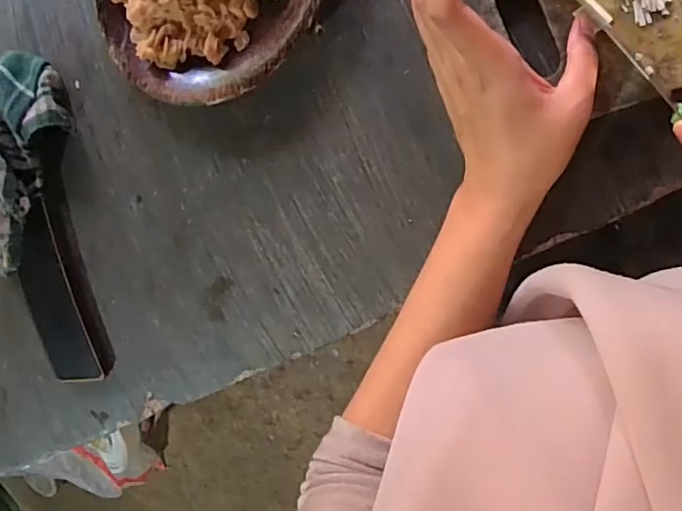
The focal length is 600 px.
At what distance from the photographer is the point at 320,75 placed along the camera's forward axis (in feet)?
1.210

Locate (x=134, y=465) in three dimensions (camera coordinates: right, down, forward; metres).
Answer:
(-0.670, 0.603, 1.647)

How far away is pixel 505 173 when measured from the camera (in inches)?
11.93

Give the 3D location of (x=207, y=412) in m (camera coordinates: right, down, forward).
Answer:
(-0.435, 0.463, 1.752)

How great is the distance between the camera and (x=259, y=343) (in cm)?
44.2

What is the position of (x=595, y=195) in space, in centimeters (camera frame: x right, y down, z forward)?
(15.7, -3.7, 34.3)

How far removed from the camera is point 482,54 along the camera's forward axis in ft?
0.895

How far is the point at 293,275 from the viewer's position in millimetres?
416

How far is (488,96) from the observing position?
291 millimetres

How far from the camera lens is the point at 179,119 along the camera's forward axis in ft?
1.346

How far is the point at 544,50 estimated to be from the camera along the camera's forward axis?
32.3cm

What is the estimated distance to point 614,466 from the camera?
15.8 cm
